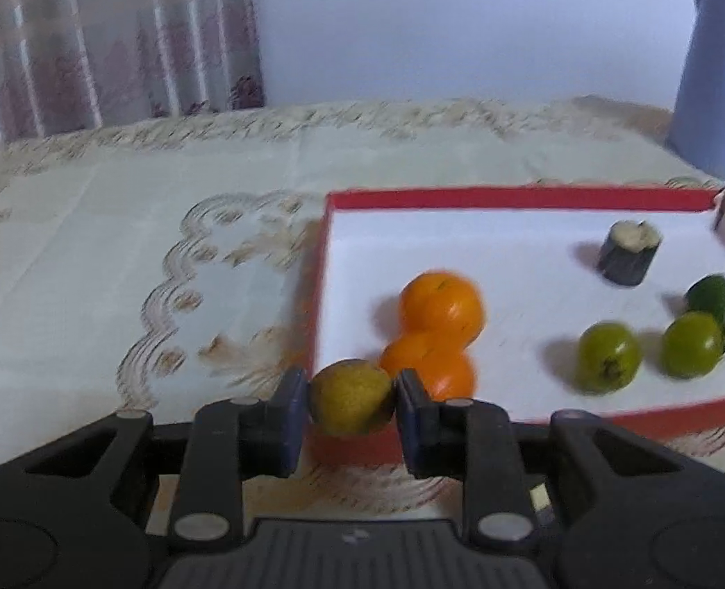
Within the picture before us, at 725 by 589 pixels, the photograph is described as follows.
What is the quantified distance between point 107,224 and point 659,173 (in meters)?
0.504

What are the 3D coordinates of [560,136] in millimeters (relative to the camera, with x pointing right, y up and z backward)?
(214, 167, -511)

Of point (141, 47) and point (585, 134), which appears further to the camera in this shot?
point (141, 47)

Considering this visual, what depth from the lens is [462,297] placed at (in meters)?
0.244

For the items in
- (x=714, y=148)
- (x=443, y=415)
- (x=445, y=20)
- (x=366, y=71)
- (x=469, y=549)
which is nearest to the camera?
(x=469, y=549)

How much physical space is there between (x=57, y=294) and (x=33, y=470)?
10.84 inches

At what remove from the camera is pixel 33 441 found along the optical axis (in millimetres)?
211

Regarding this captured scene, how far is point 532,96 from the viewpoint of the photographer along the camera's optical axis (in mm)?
1047

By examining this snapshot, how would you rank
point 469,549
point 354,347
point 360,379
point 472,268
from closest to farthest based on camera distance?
point 469,549 < point 360,379 < point 354,347 < point 472,268

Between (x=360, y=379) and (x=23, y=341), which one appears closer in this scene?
(x=360, y=379)

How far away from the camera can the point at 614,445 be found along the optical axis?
0.278 ft

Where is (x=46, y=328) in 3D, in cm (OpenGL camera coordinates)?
(-19.5, -2.4, -27.8)

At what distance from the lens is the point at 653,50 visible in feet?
2.930

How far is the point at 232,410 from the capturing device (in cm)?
10.0

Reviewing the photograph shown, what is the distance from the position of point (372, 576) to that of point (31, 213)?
18.31 inches

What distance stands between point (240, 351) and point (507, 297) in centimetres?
15.3

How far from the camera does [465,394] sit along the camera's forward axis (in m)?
0.210

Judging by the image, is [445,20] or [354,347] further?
[445,20]

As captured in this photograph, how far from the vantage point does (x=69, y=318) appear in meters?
0.286

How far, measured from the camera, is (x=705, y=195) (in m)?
0.332

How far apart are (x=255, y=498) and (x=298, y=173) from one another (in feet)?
0.986

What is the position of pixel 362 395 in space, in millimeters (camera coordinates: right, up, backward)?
(0, -26, -132)

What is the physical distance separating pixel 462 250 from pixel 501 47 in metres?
0.872
